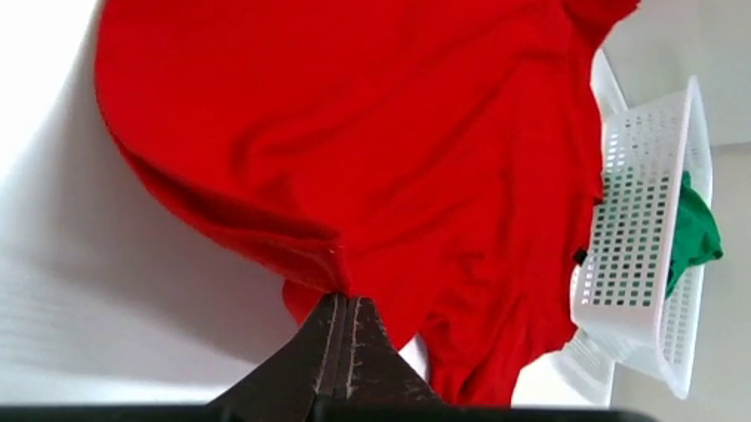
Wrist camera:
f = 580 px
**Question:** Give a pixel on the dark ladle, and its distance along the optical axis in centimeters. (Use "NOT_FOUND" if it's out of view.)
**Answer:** NOT_FOUND

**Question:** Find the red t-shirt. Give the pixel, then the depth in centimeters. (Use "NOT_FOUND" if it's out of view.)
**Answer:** (351, 77), 31 centimetres

